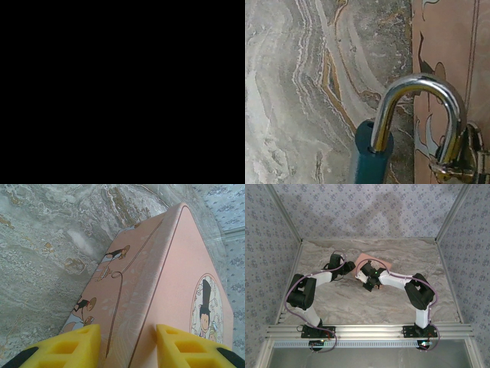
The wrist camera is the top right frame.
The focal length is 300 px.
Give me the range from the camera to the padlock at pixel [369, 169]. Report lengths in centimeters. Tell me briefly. The padlock at pixel [369, 169] has a depth from the camera of 7.6 cm.
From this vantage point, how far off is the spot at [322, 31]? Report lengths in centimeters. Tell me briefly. In camera coordinates, the spot at [322, 31] has a depth of 12.2 cm.
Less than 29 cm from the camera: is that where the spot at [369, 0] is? yes
